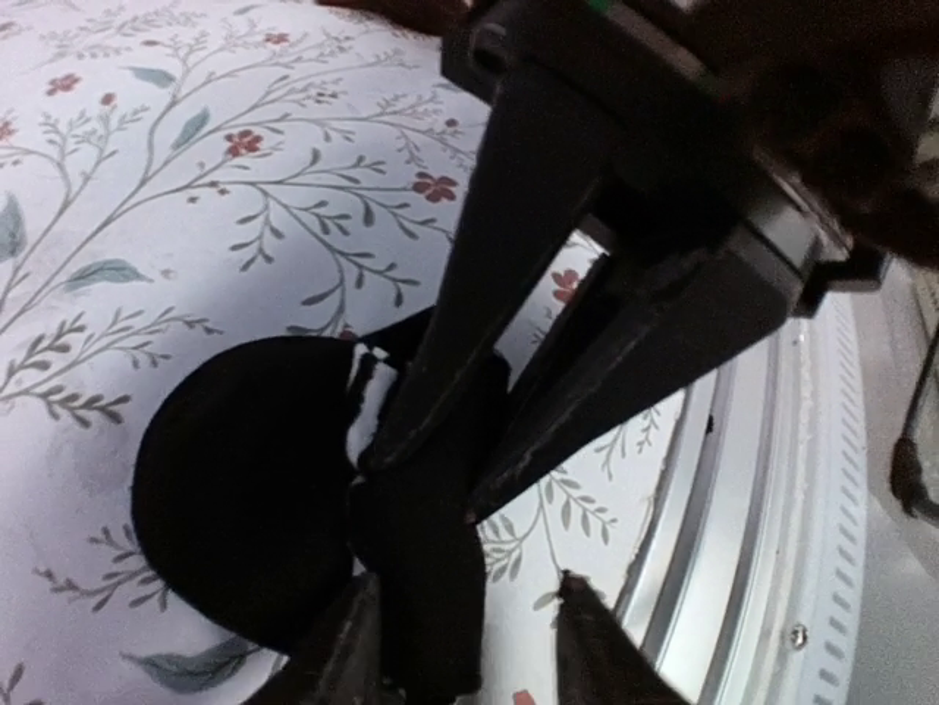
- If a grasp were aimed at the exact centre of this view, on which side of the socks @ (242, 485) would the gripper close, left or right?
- Right
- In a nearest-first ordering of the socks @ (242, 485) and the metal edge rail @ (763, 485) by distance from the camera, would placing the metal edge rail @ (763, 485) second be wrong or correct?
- Correct
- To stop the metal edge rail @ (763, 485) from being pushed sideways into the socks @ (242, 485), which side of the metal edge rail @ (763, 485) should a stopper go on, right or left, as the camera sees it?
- Left
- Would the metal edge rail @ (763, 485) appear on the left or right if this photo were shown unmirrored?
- Right
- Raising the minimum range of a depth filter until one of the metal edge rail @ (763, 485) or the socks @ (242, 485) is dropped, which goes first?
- The socks
